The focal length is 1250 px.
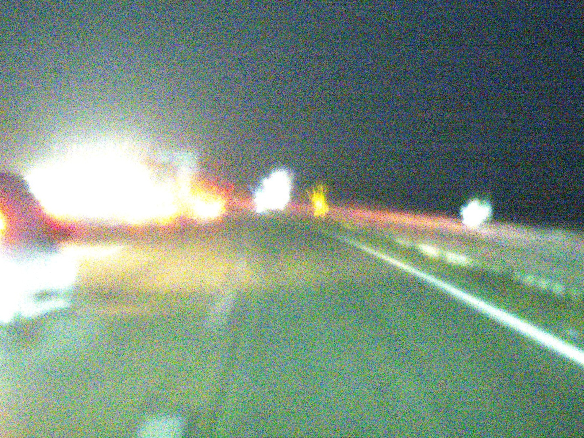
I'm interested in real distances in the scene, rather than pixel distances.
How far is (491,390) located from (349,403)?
4.21 ft

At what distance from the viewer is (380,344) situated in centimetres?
1284

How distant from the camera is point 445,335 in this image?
14.0 metres

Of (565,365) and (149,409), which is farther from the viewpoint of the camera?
(565,365)

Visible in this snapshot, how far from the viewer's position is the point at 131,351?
1215 centimetres

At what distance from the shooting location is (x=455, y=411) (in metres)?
9.06

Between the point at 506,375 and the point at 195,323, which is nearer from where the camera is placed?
the point at 506,375

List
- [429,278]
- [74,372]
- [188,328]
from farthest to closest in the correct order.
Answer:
1. [429,278]
2. [188,328]
3. [74,372]

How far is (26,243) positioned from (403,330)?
4.65 meters

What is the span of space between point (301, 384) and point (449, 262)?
18906mm

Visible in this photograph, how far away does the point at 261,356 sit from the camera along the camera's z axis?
1160 cm

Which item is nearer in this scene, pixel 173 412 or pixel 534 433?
pixel 534 433

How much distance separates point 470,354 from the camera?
12.3m

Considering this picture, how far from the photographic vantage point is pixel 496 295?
1918cm

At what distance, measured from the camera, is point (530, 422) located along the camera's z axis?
8.63 metres

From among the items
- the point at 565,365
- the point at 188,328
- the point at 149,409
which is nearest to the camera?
the point at 149,409

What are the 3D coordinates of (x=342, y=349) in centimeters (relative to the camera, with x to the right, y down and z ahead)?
(50, 129, 1246)

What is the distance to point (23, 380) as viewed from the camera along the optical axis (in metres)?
10.1

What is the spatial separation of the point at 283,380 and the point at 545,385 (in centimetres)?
214

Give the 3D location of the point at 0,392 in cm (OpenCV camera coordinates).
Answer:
(-218, 129, 940)

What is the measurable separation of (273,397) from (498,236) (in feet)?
51.5

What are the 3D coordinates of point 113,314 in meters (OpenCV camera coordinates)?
(-2.27, 1.21, 15.91)

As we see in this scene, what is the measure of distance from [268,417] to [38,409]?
5.60 feet
